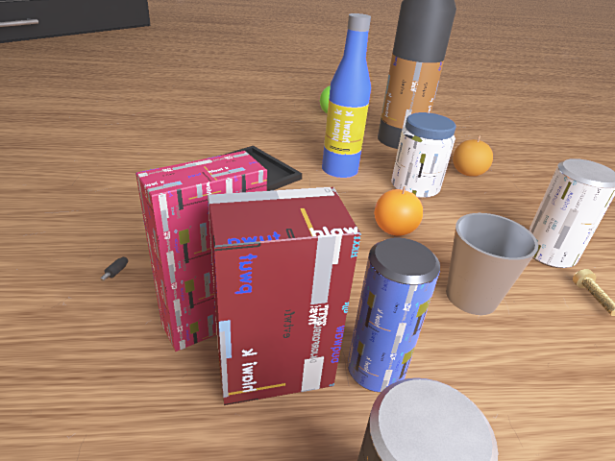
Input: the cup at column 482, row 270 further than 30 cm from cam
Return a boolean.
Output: True
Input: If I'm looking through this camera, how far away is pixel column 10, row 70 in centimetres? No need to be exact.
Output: That's 100 cm.
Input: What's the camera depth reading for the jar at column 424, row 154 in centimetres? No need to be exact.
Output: Somewhere near 62 cm.
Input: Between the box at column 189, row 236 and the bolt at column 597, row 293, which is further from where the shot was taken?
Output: the bolt
